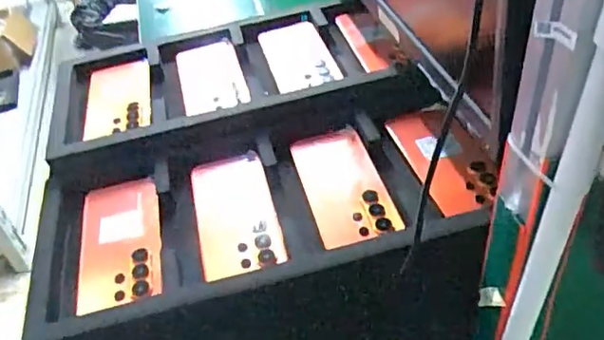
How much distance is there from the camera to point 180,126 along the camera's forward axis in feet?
2.160

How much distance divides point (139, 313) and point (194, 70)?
16.30 inches

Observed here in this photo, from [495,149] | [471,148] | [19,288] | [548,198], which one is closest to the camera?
[548,198]

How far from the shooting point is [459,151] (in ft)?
2.016

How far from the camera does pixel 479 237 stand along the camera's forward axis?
512 millimetres

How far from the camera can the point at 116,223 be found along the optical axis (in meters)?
0.595

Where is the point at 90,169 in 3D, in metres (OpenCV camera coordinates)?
(-0.231, -0.001, 0.627)

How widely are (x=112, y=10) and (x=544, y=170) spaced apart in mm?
2163

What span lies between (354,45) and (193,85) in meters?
0.238

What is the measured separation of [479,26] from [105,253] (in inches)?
15.87

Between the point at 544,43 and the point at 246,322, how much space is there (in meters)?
0.353

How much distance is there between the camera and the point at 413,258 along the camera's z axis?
51.3 centimetres

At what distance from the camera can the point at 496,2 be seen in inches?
13.87

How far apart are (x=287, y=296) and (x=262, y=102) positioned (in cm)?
25.2

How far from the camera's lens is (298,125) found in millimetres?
675

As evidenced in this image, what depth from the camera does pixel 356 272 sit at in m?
0.515

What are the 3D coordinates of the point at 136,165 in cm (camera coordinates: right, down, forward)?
(-18.3, -0.5, 63.5)

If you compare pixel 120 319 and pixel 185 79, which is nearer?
pixel 120 319

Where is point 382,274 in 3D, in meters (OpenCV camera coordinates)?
(0.072, 0.095, 0.517)

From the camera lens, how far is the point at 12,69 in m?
2.587

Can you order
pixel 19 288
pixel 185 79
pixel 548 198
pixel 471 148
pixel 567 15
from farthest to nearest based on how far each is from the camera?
pixel 19 288, pixel 185 79, pixel 471 148, pixel 548 198, pixel 567 15

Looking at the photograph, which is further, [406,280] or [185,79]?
[185,79]

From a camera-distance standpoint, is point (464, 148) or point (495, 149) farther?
point (464, 148)
